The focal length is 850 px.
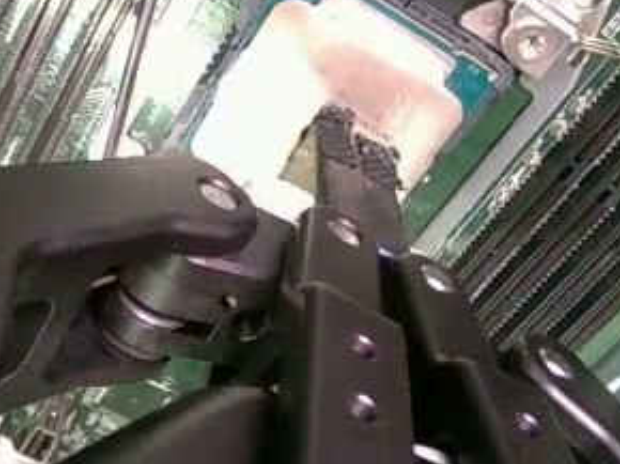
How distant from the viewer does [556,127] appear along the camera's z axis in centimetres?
17.4

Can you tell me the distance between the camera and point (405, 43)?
160 millimetres

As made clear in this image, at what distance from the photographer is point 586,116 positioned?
0.17m

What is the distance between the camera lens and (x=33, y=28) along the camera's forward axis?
0.16m

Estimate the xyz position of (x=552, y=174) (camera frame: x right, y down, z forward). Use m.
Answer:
(0.050, -0.012, 0.179)

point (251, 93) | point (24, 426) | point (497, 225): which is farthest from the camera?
point (24, 426)

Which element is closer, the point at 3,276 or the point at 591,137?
the point at 3,276

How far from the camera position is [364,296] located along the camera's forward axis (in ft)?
0.35

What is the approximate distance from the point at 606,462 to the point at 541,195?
0.08 meters

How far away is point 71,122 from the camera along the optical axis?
0.564ft

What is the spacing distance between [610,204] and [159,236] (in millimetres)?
115

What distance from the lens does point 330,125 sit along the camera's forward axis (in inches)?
6.35

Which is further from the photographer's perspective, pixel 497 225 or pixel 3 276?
pixel 497 225

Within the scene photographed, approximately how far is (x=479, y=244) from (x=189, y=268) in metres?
0.10

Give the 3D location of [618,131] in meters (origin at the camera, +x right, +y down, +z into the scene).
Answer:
(0.062, -0.020, 0.174)

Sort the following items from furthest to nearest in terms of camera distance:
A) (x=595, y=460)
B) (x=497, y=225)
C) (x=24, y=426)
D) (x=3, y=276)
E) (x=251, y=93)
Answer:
(x=24, y=426) → (x=497, y=225) → (x=251, y=93) → (x=595, y=460) → (x=3, y=276)

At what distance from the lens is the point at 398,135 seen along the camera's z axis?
0.552 ft

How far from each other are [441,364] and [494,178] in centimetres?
8.2

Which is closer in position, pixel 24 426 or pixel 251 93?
pixel 251 93

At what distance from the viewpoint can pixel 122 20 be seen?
0.16 m

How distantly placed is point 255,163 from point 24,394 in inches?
3.22

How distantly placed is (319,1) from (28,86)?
60mm

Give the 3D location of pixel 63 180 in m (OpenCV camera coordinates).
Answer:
(-0.029, -0.006, 0.097)
